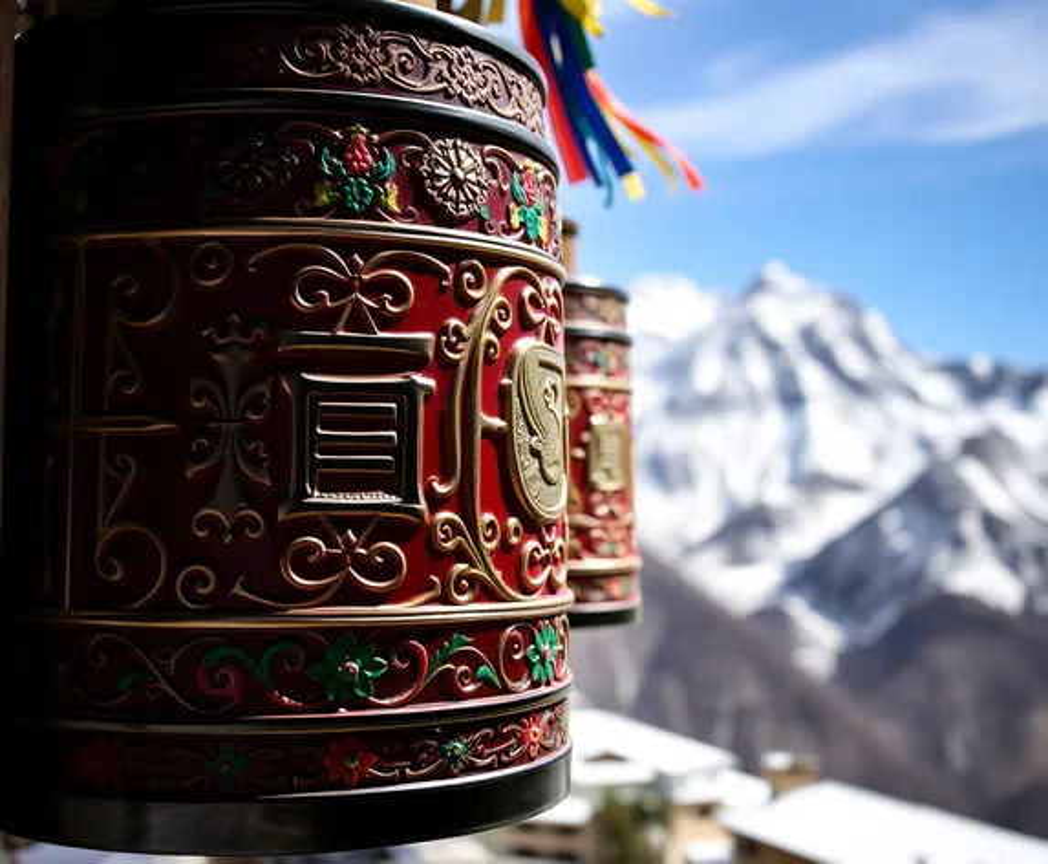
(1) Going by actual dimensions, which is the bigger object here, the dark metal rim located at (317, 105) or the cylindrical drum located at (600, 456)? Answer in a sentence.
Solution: Of the dark metal rim located at (317, 105) and the cylindrical drum located at (600, 456), the bigger one in real life is the cylindrical drum.
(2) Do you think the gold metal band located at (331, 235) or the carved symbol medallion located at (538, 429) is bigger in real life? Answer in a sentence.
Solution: When sizing up the gold metal band located at (331, 235) and the carved symbol medallion located at (538, 429), the larger one is the gold metal band.
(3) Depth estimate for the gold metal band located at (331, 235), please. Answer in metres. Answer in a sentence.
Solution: Seen from the camera, the gold metal band located at (331, 235) lies at a depth of 1.076 metres.
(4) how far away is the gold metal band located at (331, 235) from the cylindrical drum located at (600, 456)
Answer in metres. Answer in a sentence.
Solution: The cylindrical drum located at (600, 456) and the gold metal band located at (331, 235) are 1.083 metres apart.
